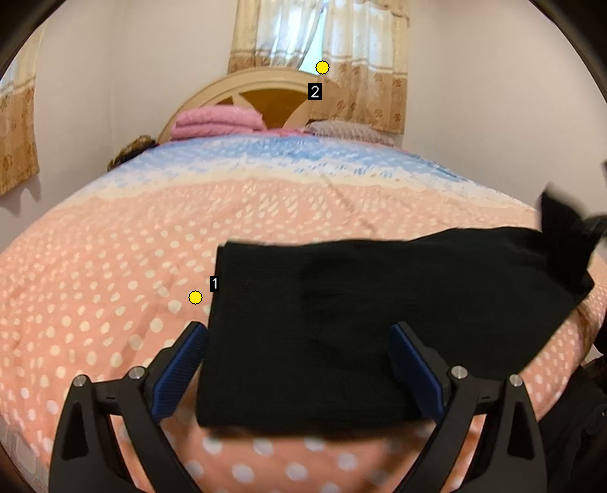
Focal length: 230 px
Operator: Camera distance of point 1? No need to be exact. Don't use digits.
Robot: one hundred fifty-three millimetres
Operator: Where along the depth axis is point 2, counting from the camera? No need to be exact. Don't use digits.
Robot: one thousand three hundred one millimetres
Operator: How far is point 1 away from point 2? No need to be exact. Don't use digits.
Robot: one thousand eight hundred eighty-eight millimetres
